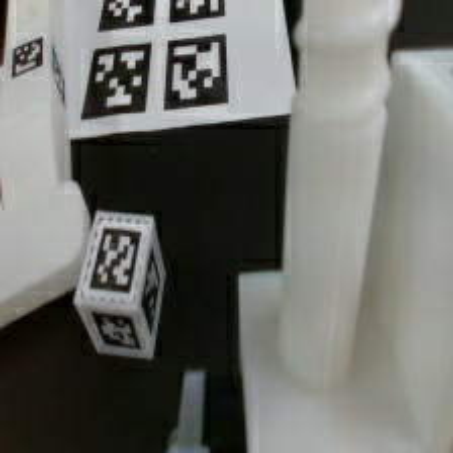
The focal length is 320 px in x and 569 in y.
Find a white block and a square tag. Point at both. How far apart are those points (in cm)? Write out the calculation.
White block: at (120, 290), depth ≈ 14.8 cm
Square tag: at (197, 69), depth ≈ 24.9 cm
Offset across the image ≈ 8.8 cm
Depth offset = 24.9 − 14.8 = 10.1 cm
Distance = √(offset across the image² + depth offset²) = √(8.8² + 10.1²) = 13.4 cm
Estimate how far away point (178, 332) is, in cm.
17.2
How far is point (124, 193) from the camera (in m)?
0.209
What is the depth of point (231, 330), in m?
0.171
